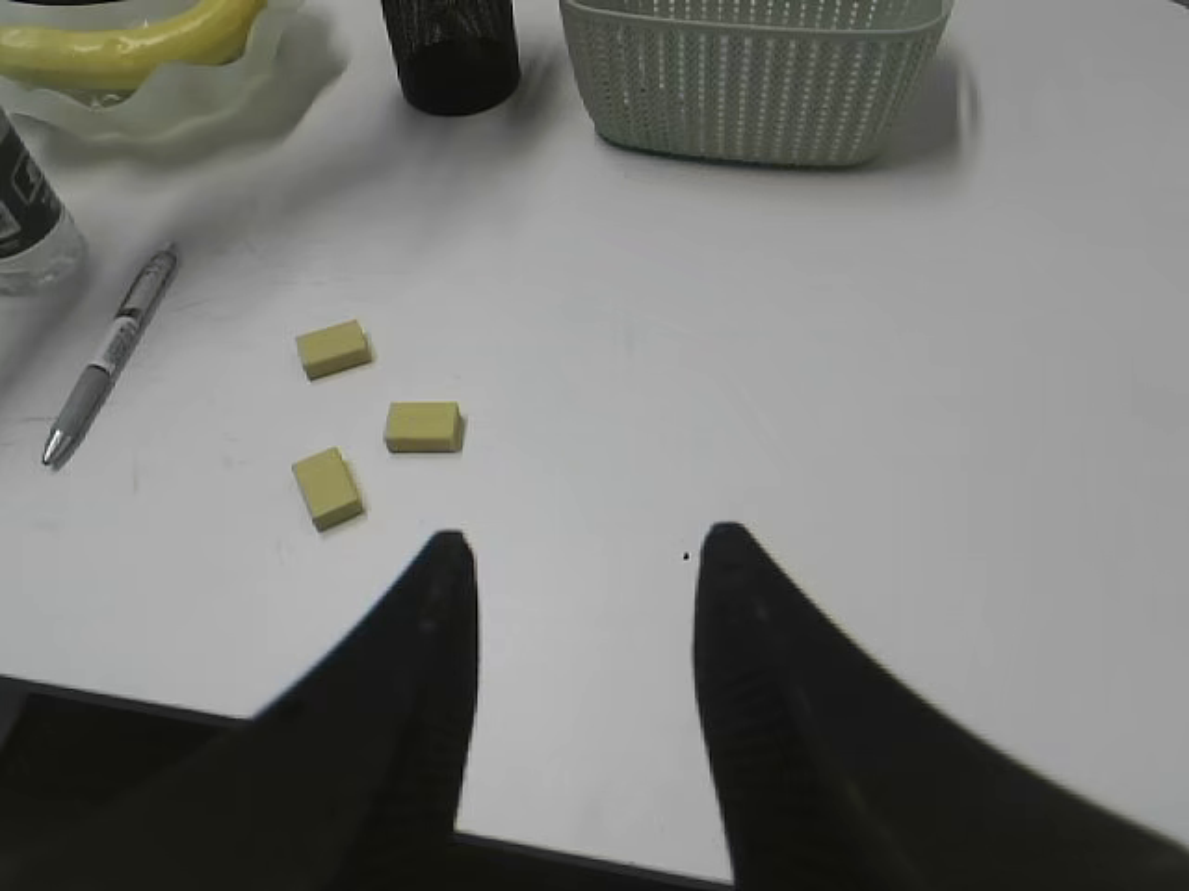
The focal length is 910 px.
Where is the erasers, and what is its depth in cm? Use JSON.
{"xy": [424, 426], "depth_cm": 40.0}
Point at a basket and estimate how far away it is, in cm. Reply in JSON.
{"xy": [755, 75], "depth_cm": 45.4}
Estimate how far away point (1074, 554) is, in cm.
35.5
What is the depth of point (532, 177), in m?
0.52
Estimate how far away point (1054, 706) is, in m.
0.32
